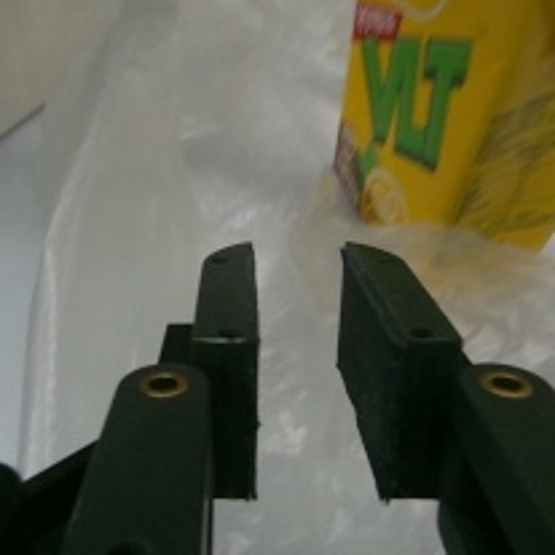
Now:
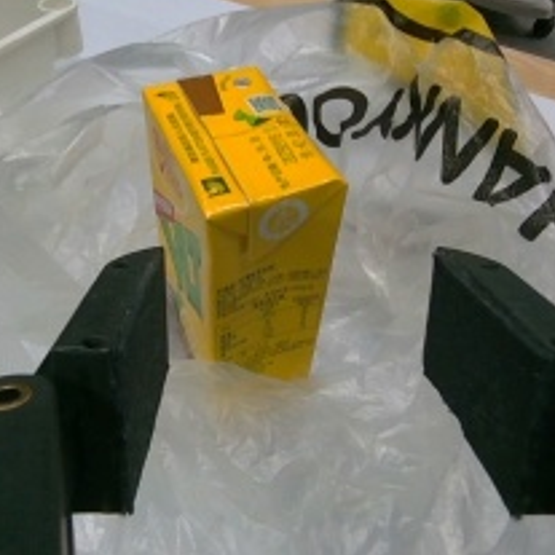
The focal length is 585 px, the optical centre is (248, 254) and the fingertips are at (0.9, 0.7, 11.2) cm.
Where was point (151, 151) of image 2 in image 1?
out of view
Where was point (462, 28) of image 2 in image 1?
out of view
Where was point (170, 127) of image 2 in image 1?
out of view
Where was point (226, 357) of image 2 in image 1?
[459, 224]
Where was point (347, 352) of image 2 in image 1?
out of view
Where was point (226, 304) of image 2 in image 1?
[494, 142]
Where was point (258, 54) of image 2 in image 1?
out of view
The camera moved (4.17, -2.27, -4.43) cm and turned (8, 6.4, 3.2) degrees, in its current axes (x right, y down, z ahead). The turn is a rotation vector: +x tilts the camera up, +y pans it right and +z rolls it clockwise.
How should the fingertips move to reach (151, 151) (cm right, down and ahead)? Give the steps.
Match in image 1: out of view, so can't triangulate
Depth by eye ≈ 19.3 cm
Right of the camera = (x - centre x) · depth / focal length = (151 - 248) · 19.3 / 585 = -3.2 cm
Down from the camera = (y - centre y) · depth / focal length = (151 - 254) · 19.3 / 585 = -3.4 cm
Offset = (right, down, depth) - fingertips = (-3.2, -3.4, 19.3) - (0.9, 0.7, 11.2) = (-4.1, -4.1, 8.1) cm
Would closing now pinch that exact spot? no
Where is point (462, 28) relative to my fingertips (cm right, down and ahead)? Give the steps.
Match in image 1: out of view, so can't triangulate
Depth by eye ≈ 21.8 cm
Right of the camera = (x - centre x) · depth / focal length = (462 - 248) · 21.8 / 585 = 8.0 cm
Down from the camera = (y - centre y) · depth / focal length = (28 - 254) · 21.8 / 585 = -8.4 cm
Offset = (right, down, depth) - fingertips = (8.0, -8.4, 21.8) - (0.9, 0.7, 11.2) = (7.1, -9.1, 10.6) cm
Would closing now pinch that exact spot? no
